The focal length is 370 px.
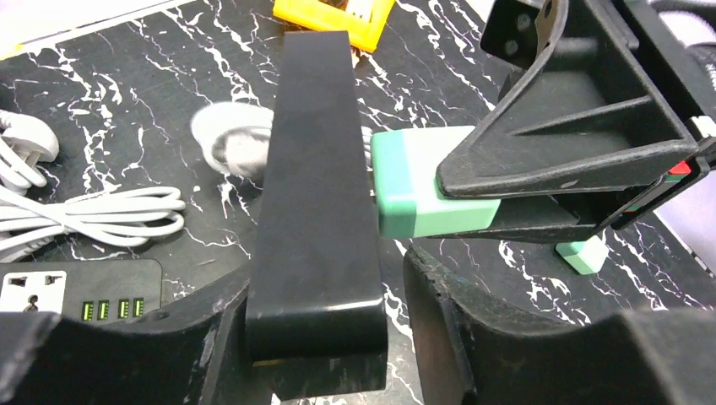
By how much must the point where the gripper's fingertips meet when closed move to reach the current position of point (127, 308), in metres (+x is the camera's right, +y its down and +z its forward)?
(-0.160, 0.056, 0.112)

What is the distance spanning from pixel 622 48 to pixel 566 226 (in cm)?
7.3

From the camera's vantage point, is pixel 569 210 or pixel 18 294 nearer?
pixel 569 210

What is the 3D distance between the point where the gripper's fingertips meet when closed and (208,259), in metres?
0.211

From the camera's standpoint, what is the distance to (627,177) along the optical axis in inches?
4.95

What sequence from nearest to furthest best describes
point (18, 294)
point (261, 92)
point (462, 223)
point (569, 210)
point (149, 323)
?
point (149, 323), point (462, 223), point (569, 210), point (18, 294), point (261, 92)

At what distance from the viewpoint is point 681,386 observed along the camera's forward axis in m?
0.030

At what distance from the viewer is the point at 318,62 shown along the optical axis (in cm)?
15.2

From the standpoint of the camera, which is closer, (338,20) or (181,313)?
(181,313)

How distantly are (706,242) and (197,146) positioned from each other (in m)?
0.684

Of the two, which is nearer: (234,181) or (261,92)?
(234,181)

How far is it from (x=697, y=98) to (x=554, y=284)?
337 millimetres

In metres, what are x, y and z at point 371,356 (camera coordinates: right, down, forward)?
(0.005, 0.036, 0.086)

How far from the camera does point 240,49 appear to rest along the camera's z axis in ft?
1.316

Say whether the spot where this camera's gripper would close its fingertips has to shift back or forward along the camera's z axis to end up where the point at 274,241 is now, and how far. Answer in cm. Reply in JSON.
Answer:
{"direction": "back", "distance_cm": 5.4}

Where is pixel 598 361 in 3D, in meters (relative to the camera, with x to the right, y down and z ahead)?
(0.024, 0.015, 0.034)

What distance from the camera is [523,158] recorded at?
0.429 ft

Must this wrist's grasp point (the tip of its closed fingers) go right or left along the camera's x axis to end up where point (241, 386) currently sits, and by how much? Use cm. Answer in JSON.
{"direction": "left", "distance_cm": 2.2}

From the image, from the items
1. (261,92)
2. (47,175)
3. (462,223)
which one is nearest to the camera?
(462,223)

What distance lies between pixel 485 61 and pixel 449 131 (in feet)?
1.418

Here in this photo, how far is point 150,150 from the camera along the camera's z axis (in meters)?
0.336

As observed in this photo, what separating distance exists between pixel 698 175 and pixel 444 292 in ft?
0.370

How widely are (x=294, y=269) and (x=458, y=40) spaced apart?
513 mm

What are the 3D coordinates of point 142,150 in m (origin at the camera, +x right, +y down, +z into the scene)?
(-0.193, -0.051, 0.334)

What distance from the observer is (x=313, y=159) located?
0.374 ft

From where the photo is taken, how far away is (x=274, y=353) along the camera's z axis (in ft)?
0.275

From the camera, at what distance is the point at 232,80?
0.385 meters
